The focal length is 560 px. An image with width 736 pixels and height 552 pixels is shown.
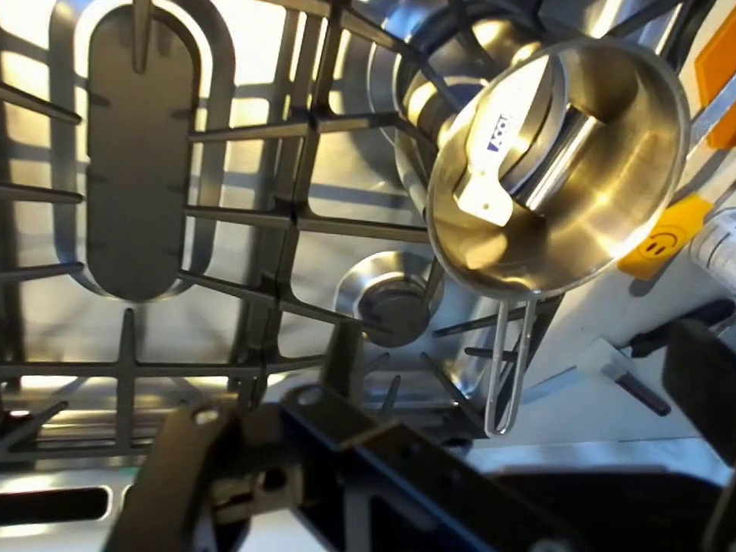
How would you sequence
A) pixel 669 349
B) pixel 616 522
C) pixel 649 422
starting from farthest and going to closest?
1. pixel 649 422
2. pixel 669 349
3. pixel 616 522

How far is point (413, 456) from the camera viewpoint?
9.1cm

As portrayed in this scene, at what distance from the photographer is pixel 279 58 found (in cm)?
39.8

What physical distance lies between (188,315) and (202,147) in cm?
15.8

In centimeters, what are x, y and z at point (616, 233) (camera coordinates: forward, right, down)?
(40.5, 18.4, -3.2)

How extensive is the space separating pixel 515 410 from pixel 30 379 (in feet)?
1.567

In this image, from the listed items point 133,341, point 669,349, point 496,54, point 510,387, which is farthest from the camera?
point 510,387

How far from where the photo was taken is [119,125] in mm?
401

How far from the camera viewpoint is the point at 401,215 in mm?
499

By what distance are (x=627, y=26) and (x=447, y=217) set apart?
20.7 cm

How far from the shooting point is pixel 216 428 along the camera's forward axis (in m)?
0.106

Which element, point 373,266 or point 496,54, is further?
point 373,266

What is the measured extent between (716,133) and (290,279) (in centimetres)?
41.6

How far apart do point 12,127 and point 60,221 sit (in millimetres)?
73

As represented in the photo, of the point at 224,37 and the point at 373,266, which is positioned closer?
the point at 224,37

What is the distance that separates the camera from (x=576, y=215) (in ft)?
1.442

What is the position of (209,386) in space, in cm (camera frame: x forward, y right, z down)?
(53.3, -14.6, 10.2)

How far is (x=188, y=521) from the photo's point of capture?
0.084m

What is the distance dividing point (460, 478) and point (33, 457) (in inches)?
20.08

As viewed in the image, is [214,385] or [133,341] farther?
[214,385]

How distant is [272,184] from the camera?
1.478 ft

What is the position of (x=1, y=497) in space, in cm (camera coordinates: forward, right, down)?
(49.4, -30.6, 18.6)

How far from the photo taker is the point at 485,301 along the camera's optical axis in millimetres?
590
